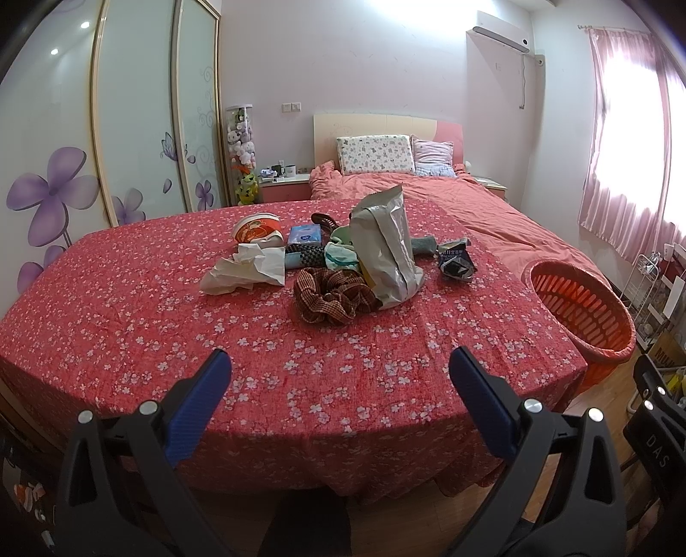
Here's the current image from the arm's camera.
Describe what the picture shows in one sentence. Two dark robot arms reach over a table with a red floral cloth and a pile of cloths, wrappers and packaging, in a bedroom with a pink bed, a curtained window and a flower-decorated wardrobe.
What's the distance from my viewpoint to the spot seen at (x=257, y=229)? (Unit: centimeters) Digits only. 41.4
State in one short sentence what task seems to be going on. A two-armed robot seems to be about to sort or clear a pile of mixed items on a table.
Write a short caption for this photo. Robot arms at a cluttered table in a bedroom
